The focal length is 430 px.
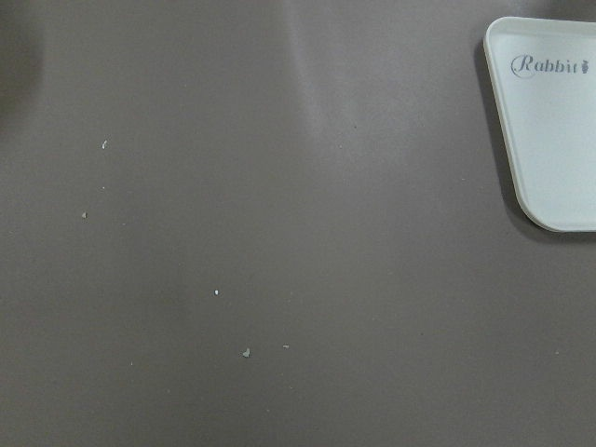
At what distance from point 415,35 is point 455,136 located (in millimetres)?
110

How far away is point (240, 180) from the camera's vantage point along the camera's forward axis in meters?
0.344

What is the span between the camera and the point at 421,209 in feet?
1.173

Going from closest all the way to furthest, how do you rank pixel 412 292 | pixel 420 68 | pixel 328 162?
pixel 412 292, pixel 328 162, pixel 420 68

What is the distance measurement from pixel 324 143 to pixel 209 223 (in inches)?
4.61

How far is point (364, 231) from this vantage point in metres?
0.345

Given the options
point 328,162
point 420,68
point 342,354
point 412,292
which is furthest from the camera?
point 420,68

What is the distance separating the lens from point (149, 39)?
37.2 cm

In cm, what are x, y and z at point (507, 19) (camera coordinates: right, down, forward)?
(20.7, -20.4, 42.5)

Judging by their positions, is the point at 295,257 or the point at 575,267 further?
the point at 575,267

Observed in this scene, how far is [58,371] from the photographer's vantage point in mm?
285

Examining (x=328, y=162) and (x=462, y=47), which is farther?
(x=462, y=47)

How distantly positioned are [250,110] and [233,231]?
107 mm

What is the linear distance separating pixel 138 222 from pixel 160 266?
0.126 feet

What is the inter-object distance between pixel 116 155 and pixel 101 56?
93 mm

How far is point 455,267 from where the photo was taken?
13.61 inches

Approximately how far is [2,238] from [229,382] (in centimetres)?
19.0

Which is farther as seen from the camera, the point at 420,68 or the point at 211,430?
the point at 420,68

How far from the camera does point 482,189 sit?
1.218 feet

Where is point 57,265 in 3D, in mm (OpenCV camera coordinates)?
(-170, 28, 305)

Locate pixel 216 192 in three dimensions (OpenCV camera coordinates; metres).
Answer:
(-0.064, -0.026, 0.338)

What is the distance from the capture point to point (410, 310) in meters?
0.330

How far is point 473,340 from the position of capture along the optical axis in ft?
1.081
